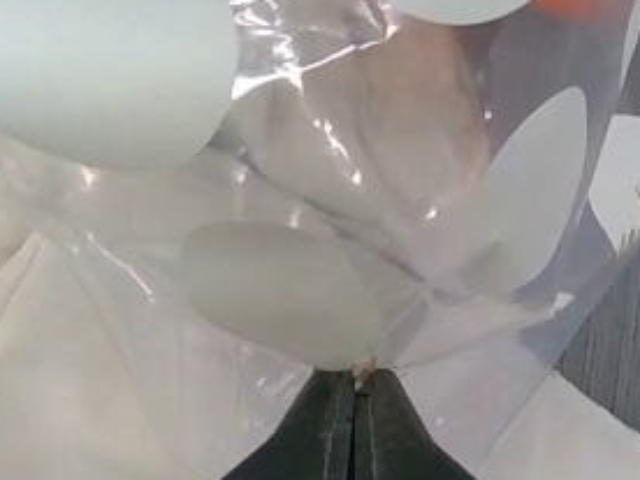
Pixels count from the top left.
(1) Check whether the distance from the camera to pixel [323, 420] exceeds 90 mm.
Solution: Yep
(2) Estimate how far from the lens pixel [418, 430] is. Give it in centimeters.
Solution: Maybe 11.1 cm.
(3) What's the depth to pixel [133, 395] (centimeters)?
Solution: 19.6 cm.
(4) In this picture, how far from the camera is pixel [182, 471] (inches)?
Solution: Around 7.9 in.
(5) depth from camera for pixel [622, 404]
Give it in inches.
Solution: 10.3 in or so.
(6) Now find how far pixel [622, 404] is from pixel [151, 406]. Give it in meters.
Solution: Estimated: 0.141 m.
